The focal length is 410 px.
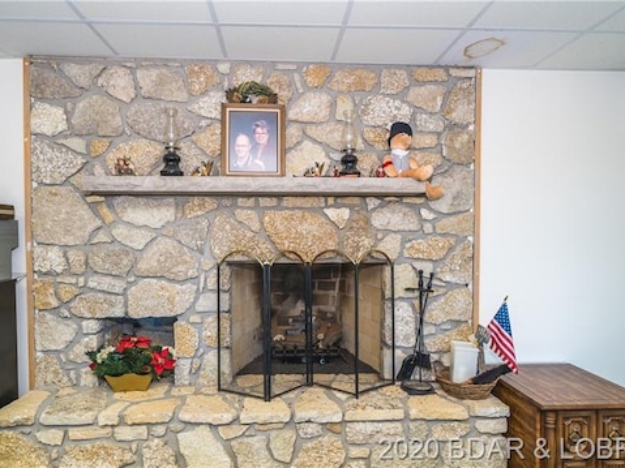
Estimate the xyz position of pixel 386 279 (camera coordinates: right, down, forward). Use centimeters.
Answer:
(47, 29, 261)

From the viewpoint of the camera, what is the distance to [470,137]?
2615 millimetres

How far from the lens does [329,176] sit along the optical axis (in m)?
2.46

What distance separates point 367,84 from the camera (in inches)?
101

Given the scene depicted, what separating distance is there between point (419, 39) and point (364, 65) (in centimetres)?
42

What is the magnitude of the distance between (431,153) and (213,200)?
1.39 meters

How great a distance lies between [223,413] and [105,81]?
2.04 meters

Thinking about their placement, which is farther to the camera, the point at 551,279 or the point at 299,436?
the point at 551,279

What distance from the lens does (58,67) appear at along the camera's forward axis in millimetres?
2375

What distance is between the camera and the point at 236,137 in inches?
96.4

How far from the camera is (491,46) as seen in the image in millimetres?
2316

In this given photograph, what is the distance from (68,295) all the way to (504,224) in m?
2.73

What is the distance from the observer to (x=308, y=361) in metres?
2.40

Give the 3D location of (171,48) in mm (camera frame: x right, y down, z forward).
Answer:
(-803, -1052, 2293)

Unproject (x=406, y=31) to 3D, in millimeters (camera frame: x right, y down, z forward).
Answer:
(479, -1039, 2125)

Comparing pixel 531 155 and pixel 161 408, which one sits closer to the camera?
pixel 161 408

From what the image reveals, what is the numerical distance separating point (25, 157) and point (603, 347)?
3.80 metres

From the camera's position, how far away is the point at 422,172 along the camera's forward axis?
2.38 meters

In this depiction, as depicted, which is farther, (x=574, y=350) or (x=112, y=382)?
(x=574, y=350)

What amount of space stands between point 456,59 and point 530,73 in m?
0.54

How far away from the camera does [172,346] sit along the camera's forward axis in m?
2.59
